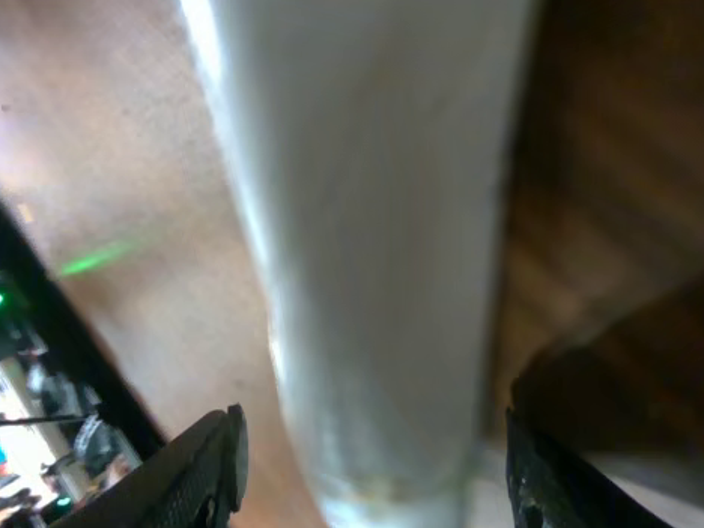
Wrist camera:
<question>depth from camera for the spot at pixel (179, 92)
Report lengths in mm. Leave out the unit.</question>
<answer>132</answer>
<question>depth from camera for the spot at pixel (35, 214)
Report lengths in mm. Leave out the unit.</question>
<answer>329</answer>
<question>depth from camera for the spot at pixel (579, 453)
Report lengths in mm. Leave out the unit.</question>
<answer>84</answer>
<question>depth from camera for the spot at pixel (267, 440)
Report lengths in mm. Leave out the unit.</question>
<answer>195</answer>
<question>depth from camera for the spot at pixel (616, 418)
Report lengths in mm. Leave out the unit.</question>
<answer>76</answer>
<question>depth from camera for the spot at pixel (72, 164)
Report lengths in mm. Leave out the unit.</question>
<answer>226</answer>
